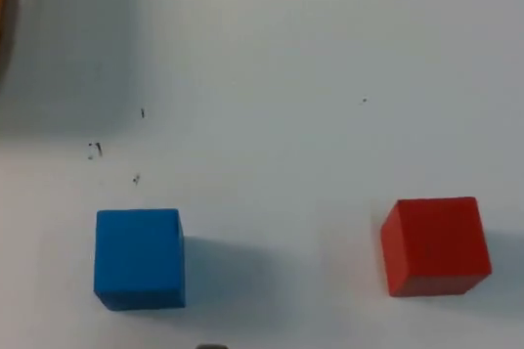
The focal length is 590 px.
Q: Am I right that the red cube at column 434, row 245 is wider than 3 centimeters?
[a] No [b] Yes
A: [b]
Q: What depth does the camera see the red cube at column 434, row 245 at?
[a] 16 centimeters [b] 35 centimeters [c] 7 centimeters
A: [b]
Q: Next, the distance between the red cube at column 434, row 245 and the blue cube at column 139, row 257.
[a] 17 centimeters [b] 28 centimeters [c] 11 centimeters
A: [a]
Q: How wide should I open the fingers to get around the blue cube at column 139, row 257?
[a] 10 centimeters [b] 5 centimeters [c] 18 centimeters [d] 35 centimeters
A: [b]
